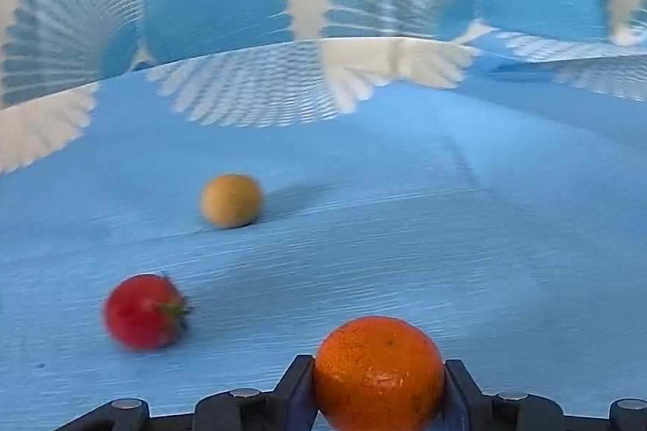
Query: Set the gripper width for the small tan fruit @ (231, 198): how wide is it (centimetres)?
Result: about 2.9 centimetres
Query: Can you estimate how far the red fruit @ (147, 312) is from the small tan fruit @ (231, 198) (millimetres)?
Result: about 77 millimetres
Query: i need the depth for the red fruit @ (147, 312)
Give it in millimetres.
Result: about 176 millimetres
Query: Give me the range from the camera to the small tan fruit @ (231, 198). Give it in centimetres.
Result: about 23.8 centimetres
